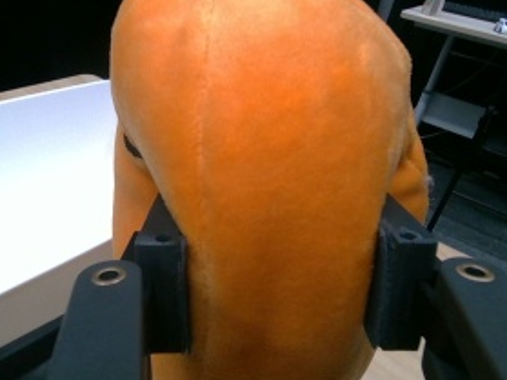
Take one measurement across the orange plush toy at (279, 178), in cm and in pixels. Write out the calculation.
Real span ≈ 7.7 cm
Endpoints: (115, 178), (426, 178)
Span in the image = 426 - 115 = 311 px
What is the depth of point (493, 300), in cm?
6.1
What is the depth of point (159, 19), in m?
0.07
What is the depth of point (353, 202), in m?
0.07
